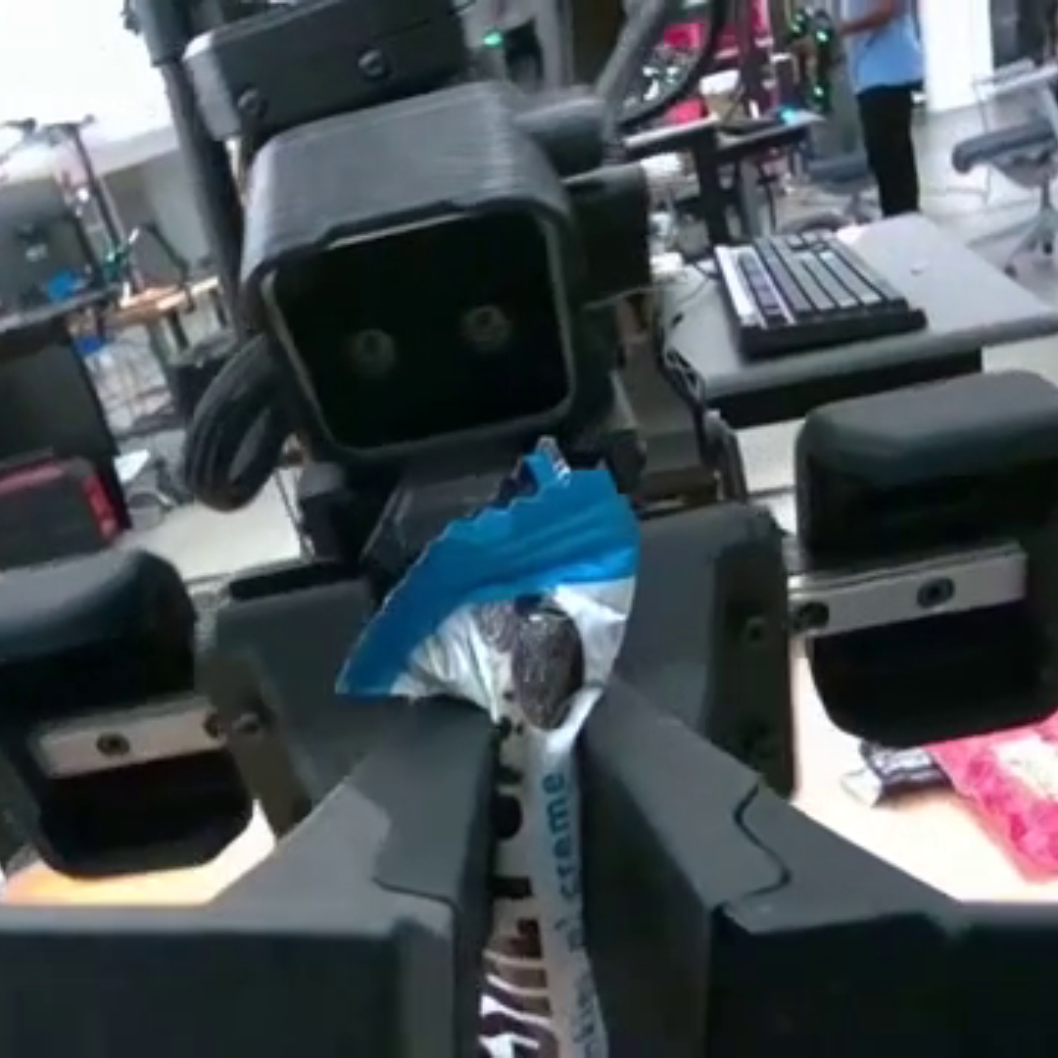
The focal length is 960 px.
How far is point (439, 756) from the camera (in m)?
0.081
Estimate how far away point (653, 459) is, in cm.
51.9
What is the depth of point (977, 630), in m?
0.168
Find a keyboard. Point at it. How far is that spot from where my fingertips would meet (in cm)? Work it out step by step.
Where the fingertips would meet: pixel (525, 704), depth ≈ 11.0 cm
Keyboard: pixel (812, 298), depth ≈ 92.1 cm
Forward = object depth - fingertip depth = 92.1 - 11.0 = 81.1 cm
Right of the fingertips ≈ 35.4 cm
Down from the fingertips ≈ -25.2 cm
Distance = √(forward² + right² + down²) = √(81.1² + 35.4² + (-25.2)²) = 92.0 cm
